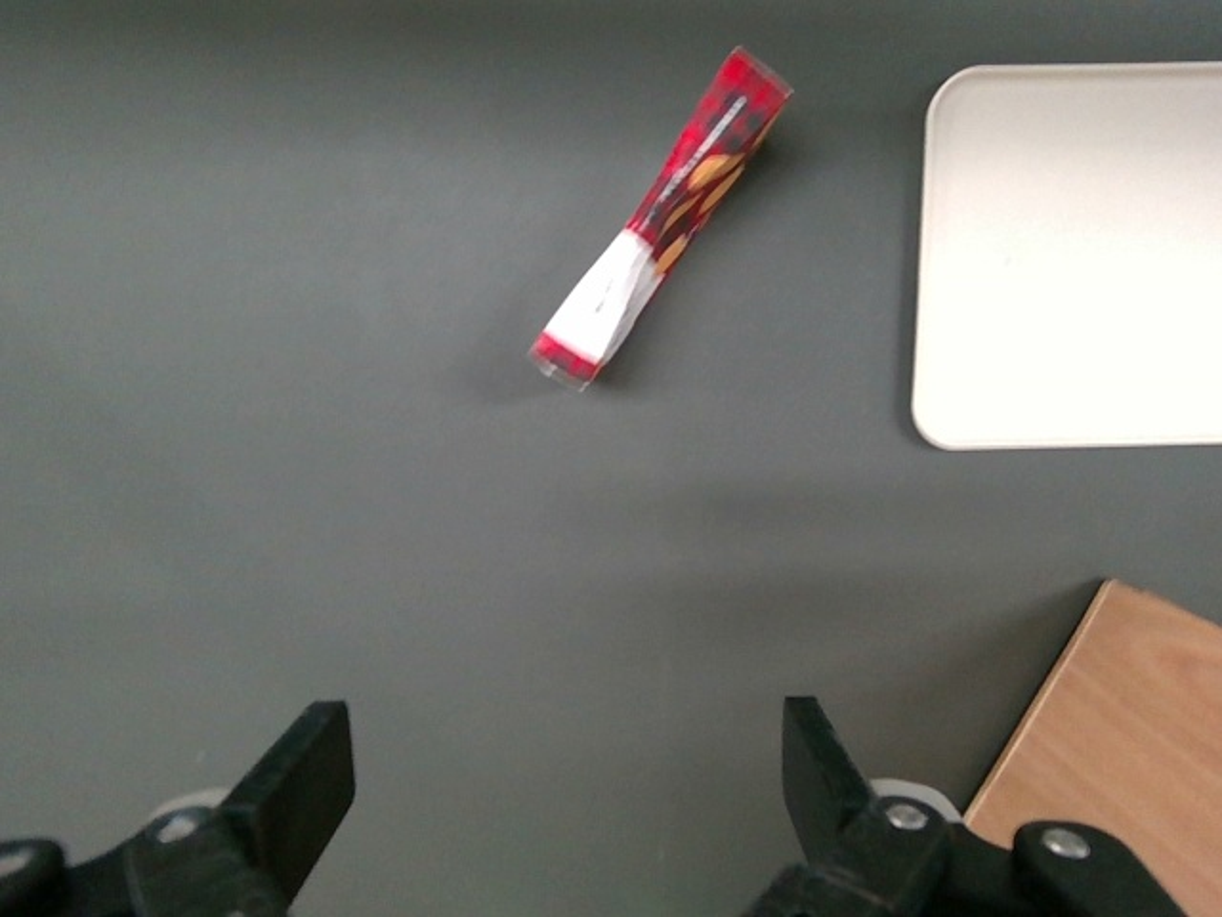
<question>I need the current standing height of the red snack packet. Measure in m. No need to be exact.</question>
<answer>0.11</answer>
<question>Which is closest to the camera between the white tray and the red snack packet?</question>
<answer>red snack packet</answer>
